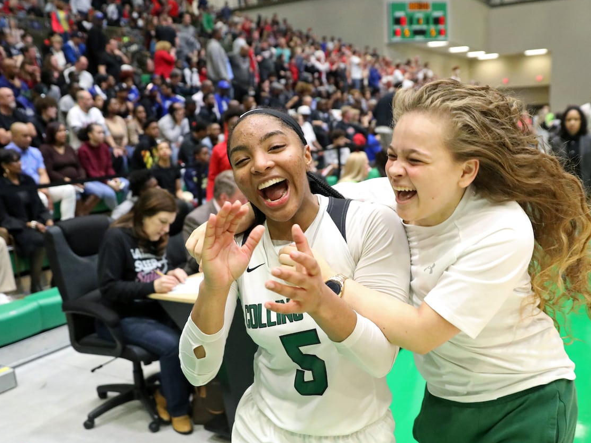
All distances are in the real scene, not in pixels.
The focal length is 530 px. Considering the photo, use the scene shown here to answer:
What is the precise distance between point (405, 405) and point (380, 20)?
18736 millimetres

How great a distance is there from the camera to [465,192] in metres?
1.30

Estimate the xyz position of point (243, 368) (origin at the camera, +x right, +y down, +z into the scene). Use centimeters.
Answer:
(-26, 73, 260)

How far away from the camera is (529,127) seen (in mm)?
1372

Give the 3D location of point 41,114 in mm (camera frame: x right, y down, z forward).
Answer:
(-3112, -1312, 6536)

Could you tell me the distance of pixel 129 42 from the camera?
10921mm

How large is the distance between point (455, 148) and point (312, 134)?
26.0 ft

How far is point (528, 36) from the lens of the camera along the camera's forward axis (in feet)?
72.8

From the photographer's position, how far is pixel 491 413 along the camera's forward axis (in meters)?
1.30

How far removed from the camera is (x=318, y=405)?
1.31m

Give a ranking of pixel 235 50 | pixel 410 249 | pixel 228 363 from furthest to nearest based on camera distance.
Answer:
pixel 235 50
pixel 228 363
pixel 410 249

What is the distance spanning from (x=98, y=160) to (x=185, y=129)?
5.72 ft

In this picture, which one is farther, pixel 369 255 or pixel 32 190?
pixel 32 190

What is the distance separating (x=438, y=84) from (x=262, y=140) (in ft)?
1.47

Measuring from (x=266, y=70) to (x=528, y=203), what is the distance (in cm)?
1129

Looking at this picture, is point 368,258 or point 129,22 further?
point 129,22

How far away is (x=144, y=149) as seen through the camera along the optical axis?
6.28 metres

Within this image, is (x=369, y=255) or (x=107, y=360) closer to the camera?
(x=369, y=255)

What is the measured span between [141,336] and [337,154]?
6.17 m

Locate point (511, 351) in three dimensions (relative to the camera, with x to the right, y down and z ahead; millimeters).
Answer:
(526, 317, 1279)

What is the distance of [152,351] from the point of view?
9.97ft

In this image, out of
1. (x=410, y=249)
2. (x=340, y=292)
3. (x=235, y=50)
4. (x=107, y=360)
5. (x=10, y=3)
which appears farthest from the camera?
(x=235, y=50)

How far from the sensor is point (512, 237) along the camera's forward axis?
117 cm
